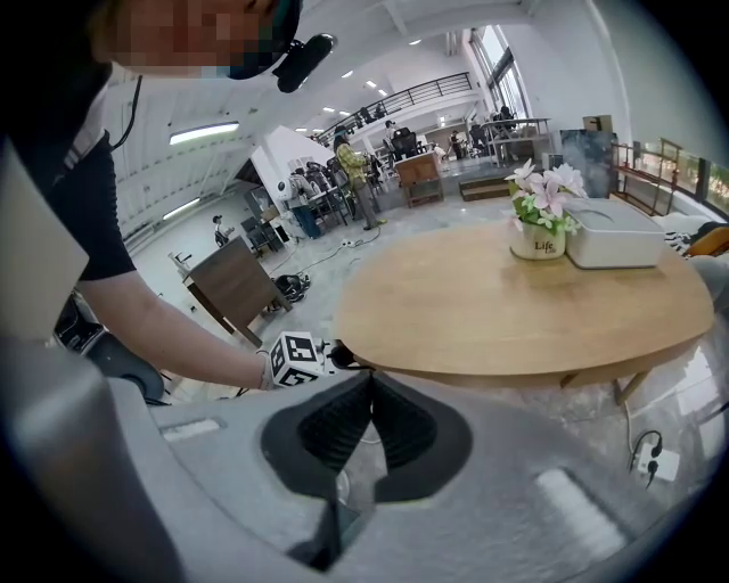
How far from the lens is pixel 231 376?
0.750 ft

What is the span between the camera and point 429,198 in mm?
2540

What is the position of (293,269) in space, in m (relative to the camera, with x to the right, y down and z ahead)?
(-1.130, -0.278, 2.496)

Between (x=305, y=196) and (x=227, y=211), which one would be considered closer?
(x=305, y=196)

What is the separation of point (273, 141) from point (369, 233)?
3669mm

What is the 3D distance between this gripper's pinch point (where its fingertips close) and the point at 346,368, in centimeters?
25.1

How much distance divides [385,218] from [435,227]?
1204 millimetres

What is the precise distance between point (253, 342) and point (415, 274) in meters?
1.362

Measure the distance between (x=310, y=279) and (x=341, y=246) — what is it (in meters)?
0.733

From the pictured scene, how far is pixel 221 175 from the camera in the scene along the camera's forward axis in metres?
3.605

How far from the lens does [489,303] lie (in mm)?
261

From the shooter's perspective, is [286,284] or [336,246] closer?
[286,284]

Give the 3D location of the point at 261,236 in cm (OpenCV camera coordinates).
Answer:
(-311.4, -150.8, 448.3)

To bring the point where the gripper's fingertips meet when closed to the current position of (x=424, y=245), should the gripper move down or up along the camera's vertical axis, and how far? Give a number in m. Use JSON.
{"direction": "up", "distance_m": 0.183}

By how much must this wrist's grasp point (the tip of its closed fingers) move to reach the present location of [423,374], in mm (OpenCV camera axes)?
(87, 71, 118)

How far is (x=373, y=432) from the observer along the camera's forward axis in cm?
53.4

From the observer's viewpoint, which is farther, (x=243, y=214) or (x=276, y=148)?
(x=243, y=214)

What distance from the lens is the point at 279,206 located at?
3960 mm

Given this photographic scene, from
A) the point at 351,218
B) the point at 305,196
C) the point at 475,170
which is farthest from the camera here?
the point at 351,218

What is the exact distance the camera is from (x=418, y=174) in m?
2.288

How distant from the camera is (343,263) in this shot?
188.2 centimetres

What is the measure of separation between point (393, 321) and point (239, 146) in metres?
5.050

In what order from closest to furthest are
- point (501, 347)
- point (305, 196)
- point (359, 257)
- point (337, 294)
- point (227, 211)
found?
point (501, 347)
point (337, 294)
point (359, 257)
point (305, 196)
point (227, 211)

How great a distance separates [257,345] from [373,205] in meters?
3.056

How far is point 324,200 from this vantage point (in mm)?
3563

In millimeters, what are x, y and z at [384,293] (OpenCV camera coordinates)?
(40, 13, 402)

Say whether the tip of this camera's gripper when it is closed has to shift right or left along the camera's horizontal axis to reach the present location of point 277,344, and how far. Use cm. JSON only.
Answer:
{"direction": "left", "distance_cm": 15.0}
